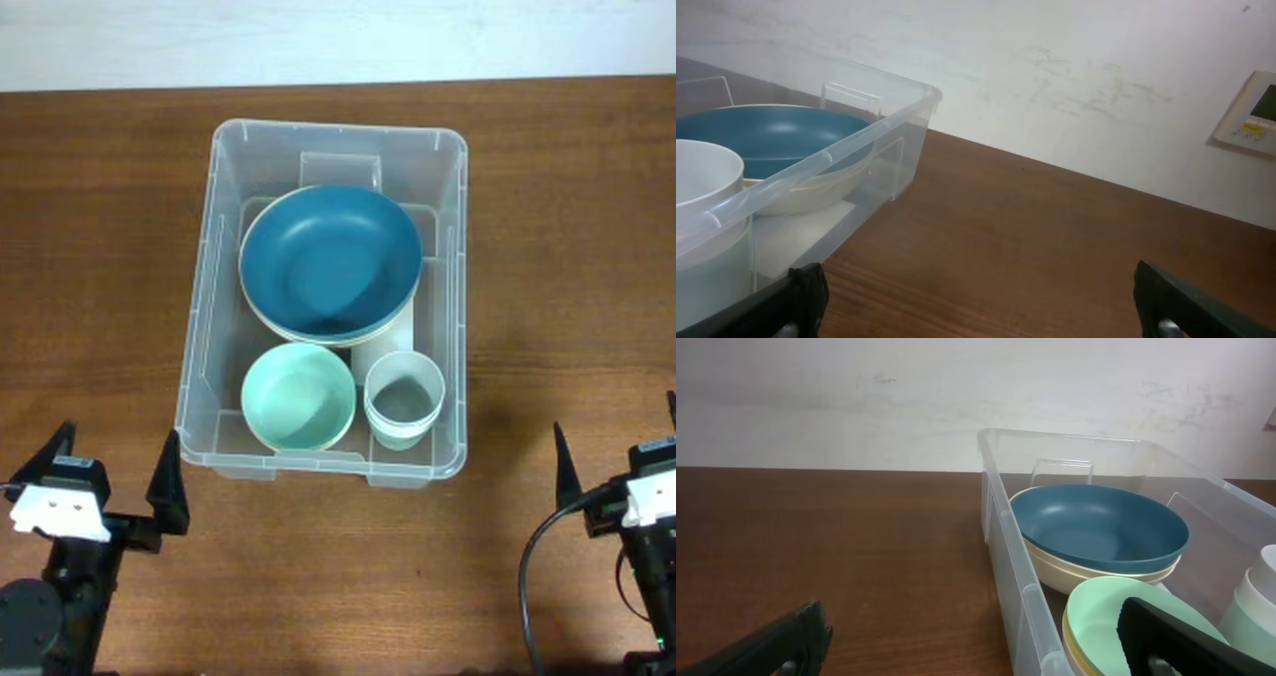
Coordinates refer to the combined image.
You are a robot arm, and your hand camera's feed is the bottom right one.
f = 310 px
Q: depth of the container near <1006, 540>
Measure in centimeters. Reply in plain English.
A: It's roughly 21.4 cm from the lens.
Q: depth of the surface at <737, 402>
Measure in centimeters. Reply in plain English.
A: It's roughly 50.6 cm from the lens.
Q: depth of the surface at <1083, 549>
Measure in centimeters. Reply in plain English.
A: It's roughly 40.2 cm from the lens.
Q: depth of the surface at <1229, 391>
Measure in centimeters. Reply in plain English.
A: It's roughly 66.4 cm from the lens.
Q: depth of the surface at <912, 630>
Measure in centimeters. Reply in plain English.
A: It's roughly 28.9 cm from the lens.
Q: depth of the surface at <1176, 378>
Measure in centimeters. Reply in plain English.
A: It's roughly 63.1 cm from the lens.
Q: Need depth of the surface at <1082, 449> from the camera. Measure in centimeters. Reply in plain English.
A: Close to 46.9 cm.
Q: Tell me the distance from the camera to the surface at <1219, 382>. Measure in centimeters. Reply in plain English.
A: 65.0 cm or so.
